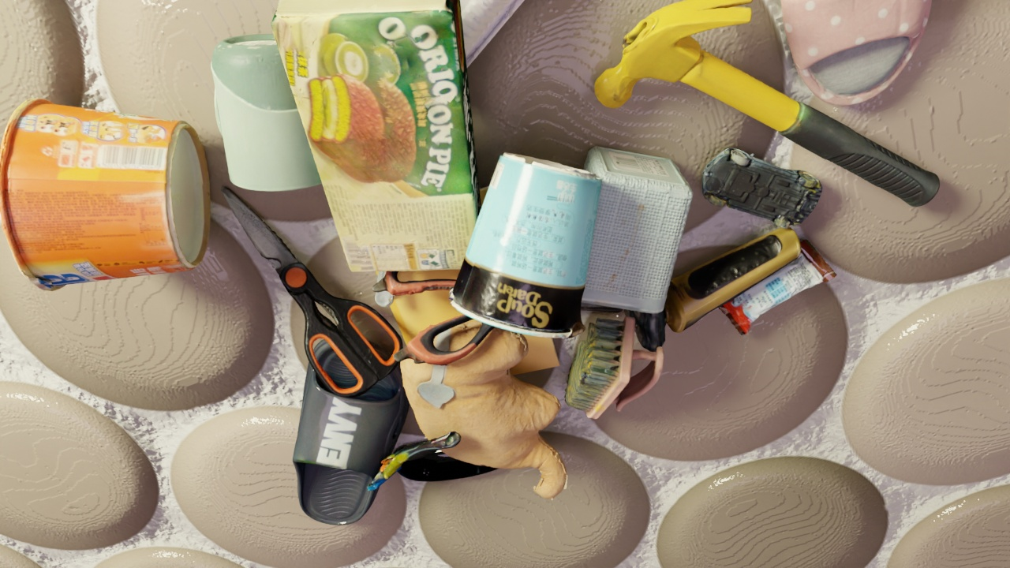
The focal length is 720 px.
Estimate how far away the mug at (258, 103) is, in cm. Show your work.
Edge pixels: (240, 35), (280, 191)
Physical size ≈ 12.7 cm
Apparent size = √((280 − 240)² + (191 − 35)²) = 161 px
Distance = focal length × physical size ÷ apparent size = 720 × 12.7 ÷ 161 = 56.8 cm
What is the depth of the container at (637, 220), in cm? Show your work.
Edge pixels: (637, 153), (637, 311)
Physical size ≈ 13.5 cm
Apparent size = 311 − 153 = 158 px
Distance = focal length × physical size ÷ apparent size = 720 × 13.5 ÷ 158 = 61.5 cm
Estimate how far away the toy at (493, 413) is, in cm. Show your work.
Edge pixels: (402, 362), (563, 489)
Physical size ≈ 20.2 cm
Apparent size = √((563 − 402)² + (489 − 362)²) = 205 px
Distance = focal length × physical size ÷ apparent size = 720 × 20.2 ÷ 205 = 70.9 cm
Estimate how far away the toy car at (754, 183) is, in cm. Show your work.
Edge pixels: (704, 168), (815, 207)
Physical size ≈ 10.1 cm
Apparent size = √((815 − 704)² + (207 − 168)²) = 118 px
Distance = focal length × physical size ÷ apparent size = 720 × 10.1 ÷ 118 = 61.6 cm
